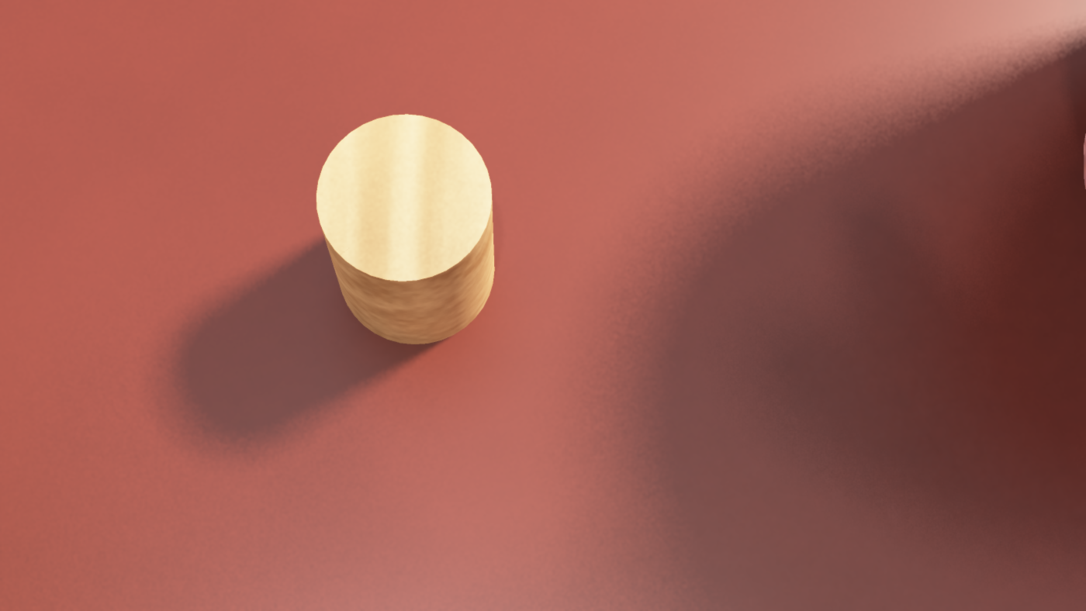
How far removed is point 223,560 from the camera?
0.327 metres

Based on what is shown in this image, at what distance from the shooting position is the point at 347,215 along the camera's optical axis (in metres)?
0.302

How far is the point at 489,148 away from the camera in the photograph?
347 mm

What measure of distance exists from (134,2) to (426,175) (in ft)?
0.266

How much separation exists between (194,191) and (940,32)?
13.5 cm

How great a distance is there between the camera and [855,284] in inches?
13.43

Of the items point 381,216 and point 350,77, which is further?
point 350,77

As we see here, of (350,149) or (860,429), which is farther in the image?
(860,429)

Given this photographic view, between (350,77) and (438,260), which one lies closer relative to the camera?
(438,260)

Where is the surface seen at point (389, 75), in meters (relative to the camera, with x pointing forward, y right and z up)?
(0.350, -0.027, 0.041)

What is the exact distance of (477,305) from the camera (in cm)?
33.3

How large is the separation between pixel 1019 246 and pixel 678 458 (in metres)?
0.071

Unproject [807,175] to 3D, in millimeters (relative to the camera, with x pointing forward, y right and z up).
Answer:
(346, 46, 23)

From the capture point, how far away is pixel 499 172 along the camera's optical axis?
34.6cm

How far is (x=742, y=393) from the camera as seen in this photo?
0.336 meters

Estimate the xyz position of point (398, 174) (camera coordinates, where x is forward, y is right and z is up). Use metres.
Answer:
(0.304, -0.022, 0.020)

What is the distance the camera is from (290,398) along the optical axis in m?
0.335

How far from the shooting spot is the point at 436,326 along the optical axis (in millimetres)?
328

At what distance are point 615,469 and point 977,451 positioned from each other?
0.200ft

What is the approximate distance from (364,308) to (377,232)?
0.085 ft
